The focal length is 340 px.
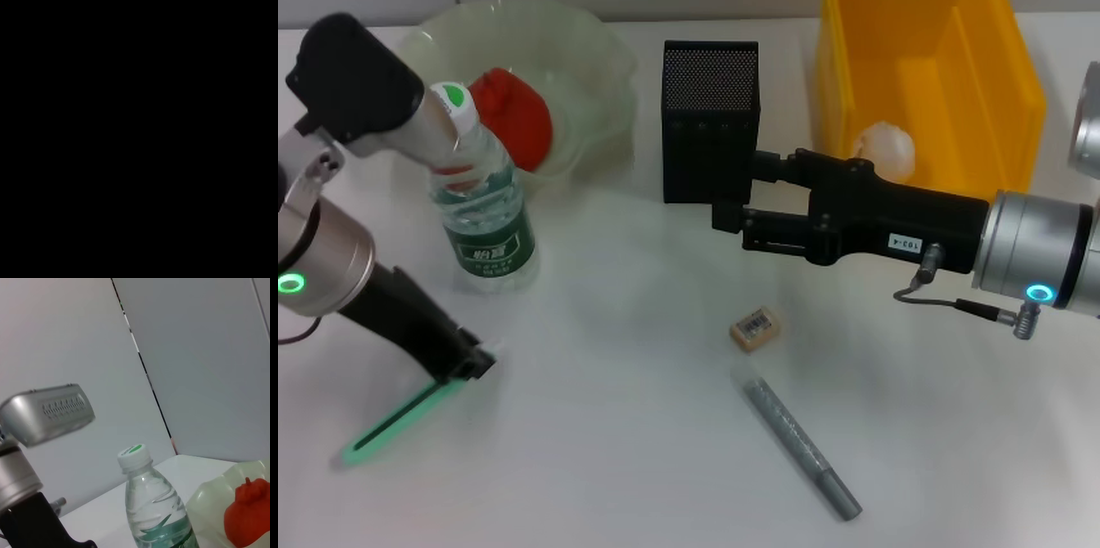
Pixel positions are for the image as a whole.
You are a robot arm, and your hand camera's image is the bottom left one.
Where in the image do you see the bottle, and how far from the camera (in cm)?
[153,503], 33.1 cm

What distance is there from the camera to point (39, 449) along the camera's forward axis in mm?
793

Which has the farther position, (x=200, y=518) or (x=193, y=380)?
(x=193, y=380)

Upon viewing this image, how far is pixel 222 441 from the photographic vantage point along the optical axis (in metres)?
0.71

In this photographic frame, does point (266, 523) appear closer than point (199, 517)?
Yes

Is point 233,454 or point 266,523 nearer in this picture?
point 266,523

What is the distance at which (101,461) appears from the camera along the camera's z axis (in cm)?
84.3

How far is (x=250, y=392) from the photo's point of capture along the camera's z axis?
58.8 cm

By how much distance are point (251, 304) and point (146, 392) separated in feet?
1.34

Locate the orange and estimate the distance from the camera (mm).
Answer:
(257, 508), 396 mm

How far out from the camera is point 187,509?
46.6 cm

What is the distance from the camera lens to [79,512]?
767 mm

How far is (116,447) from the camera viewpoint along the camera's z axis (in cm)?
85.6

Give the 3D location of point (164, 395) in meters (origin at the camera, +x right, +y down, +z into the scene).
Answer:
(0.074, -0.043, 0.847)

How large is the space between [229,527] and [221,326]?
1.126 feet

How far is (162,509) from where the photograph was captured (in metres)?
0.33

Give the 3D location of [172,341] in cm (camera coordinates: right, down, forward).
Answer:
(8.1, -15.4, 72.6)

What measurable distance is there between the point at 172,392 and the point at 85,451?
0.25 metres

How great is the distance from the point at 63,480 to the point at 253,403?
1.542ft
